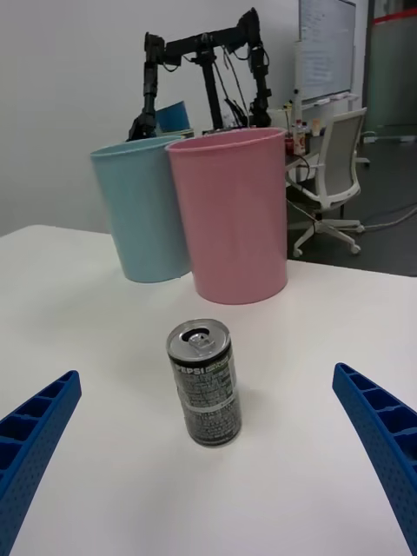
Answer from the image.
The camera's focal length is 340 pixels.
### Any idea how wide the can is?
Maybe 5 cm.

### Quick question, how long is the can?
Around 11 cm, longest side.

